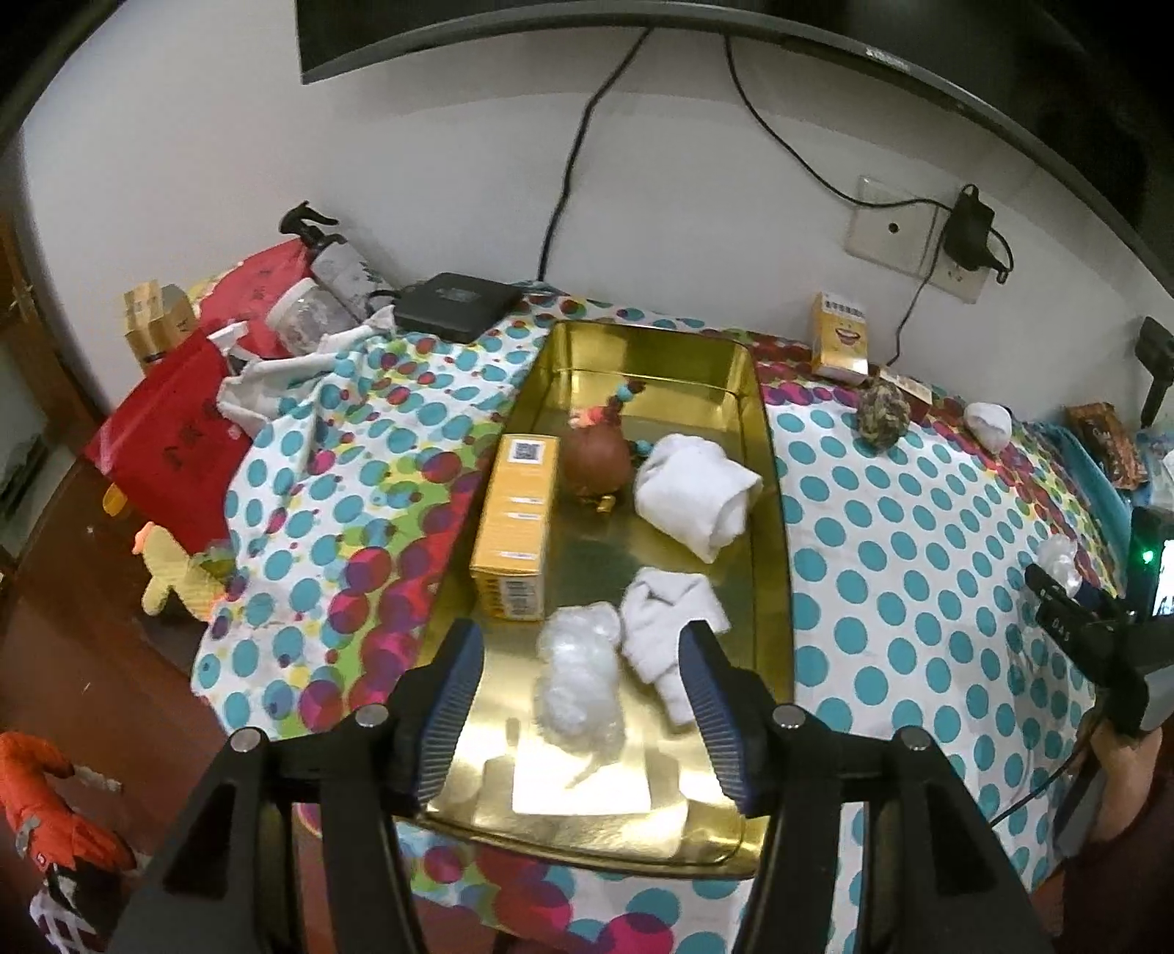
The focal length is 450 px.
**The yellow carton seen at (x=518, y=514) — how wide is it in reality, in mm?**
roughly 32 mm

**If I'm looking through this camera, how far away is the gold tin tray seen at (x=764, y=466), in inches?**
roughly 9.6 in

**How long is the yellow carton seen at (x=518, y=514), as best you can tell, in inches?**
roughly 3.7 in

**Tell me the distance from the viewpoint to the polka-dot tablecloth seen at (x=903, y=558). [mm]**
roughly 251 mm

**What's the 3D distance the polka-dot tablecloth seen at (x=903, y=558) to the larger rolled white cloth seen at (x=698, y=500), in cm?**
roughly 17.2 cm

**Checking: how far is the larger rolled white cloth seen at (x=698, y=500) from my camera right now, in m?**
roughly 0.220 m

